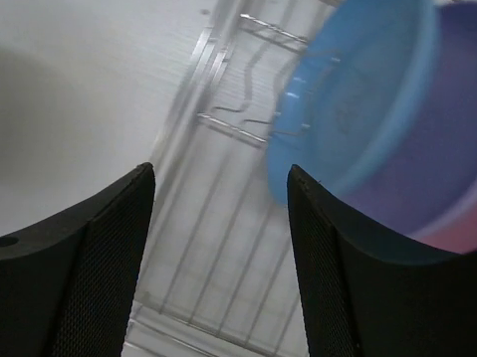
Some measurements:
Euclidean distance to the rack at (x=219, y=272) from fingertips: 28.4 cm
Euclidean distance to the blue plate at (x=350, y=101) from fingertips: 19.5 cm
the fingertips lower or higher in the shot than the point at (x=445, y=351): higher
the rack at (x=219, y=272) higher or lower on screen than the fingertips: lower
